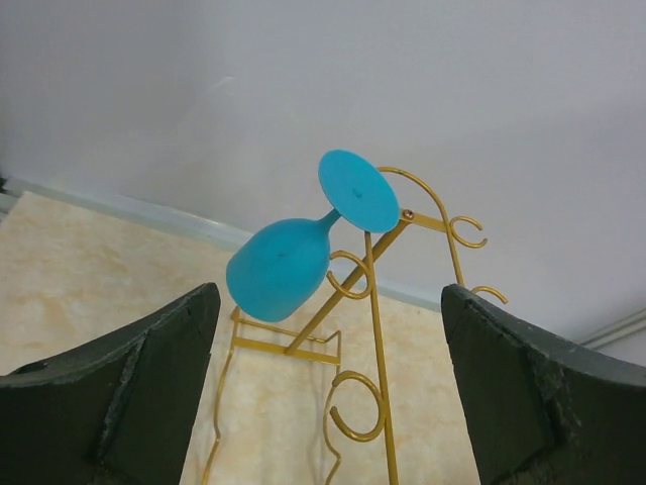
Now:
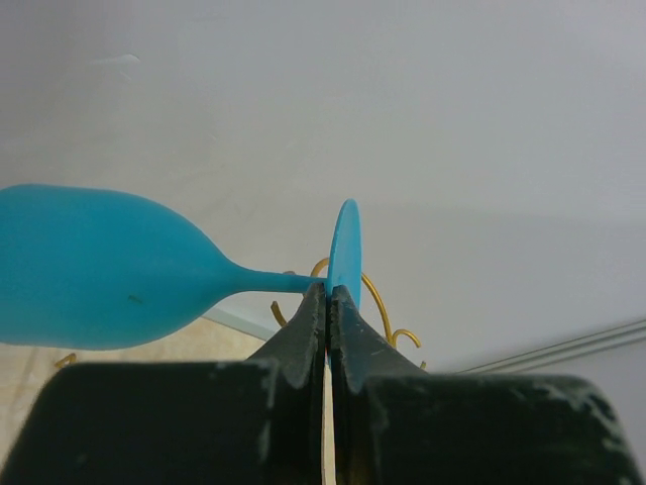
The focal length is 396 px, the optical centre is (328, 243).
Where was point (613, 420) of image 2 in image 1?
on the gripper
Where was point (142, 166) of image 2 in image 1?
[255, 158]
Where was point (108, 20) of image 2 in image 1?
[208, 57]
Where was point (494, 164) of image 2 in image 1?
[549, 63]
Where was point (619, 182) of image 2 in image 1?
out of view
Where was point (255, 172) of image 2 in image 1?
[336, 139]
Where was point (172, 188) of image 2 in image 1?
[279, 171]
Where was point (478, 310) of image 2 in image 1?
[610, 232]
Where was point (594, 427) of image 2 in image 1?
on the gripper
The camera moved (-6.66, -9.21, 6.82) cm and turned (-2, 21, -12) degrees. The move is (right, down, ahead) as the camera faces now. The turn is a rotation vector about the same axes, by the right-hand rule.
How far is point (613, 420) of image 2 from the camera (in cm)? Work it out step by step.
Match in image 1: it moves with the camera, so can't triangulate
Estimated depth ≈ 3.2 cm
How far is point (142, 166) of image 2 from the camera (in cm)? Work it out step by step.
Match in image 1: (255, 158)
Lens distortion: small
Without the rotation = (255, 158) rotated by (2, -21, 12) degrees = (111, 98)
Shift in y = 98 - 166 = -68 px
Pixels from centre = 98 - 243 = -145 px
Depth = (focal length · move down - pixels from centre · move ahead) / shift = (396 · (-9.21) - (-145) · 6.82) / (-68) = (-3647.16 - (-988.9)) / (-68) = -2658.26 / (-68) = 39.1 cm
